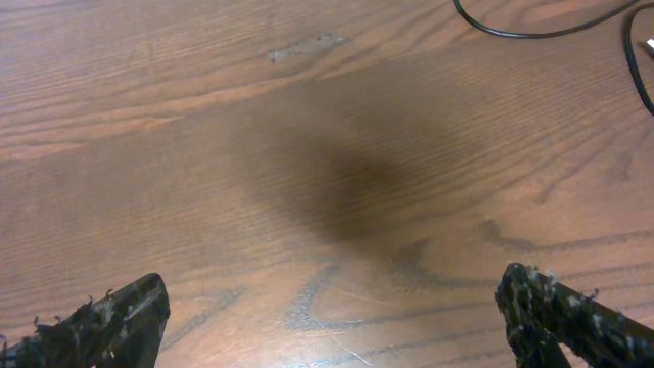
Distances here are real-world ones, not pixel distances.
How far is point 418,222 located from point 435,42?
192 mm

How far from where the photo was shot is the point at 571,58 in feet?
1.060

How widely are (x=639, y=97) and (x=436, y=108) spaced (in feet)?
0.603

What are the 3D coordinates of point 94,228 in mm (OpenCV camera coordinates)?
(-211, 42, 303)

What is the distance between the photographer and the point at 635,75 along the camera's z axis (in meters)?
0.311

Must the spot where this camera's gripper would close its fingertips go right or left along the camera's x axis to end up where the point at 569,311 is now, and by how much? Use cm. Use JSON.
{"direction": "right", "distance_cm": 5.1}

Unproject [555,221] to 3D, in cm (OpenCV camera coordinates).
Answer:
(19.2, 3.2, 27.3)

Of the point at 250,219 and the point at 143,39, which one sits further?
the point at 143,39

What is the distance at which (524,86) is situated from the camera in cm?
31.7

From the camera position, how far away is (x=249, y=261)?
282 millimetres

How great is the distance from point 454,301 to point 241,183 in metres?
0.206

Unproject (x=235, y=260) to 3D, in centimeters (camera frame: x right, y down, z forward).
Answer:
(-7.5, 6.6, 28.3)

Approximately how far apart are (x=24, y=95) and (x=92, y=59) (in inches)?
3.20

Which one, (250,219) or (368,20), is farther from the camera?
(368,20)

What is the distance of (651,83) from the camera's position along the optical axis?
0.308m

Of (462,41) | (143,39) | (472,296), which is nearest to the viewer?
(472,296)

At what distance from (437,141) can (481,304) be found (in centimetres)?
14.2

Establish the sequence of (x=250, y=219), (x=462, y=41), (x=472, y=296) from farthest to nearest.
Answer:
(x=462, y=41)
(x=250, y=219)
(x=472, y=296)

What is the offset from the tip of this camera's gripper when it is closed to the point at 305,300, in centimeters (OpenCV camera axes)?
(-1.5, 6.0, 17.3)

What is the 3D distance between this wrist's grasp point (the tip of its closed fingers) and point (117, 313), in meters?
0.051

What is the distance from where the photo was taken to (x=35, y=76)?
0.369 metres

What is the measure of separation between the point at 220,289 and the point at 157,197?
0.350 ft

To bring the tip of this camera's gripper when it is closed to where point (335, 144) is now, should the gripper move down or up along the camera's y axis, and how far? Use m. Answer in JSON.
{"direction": "up", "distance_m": 0.070}

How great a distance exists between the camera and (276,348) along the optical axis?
0.845 feet

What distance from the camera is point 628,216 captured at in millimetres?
270

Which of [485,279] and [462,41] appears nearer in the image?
[485,279]

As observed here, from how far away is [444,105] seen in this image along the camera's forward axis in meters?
0.316
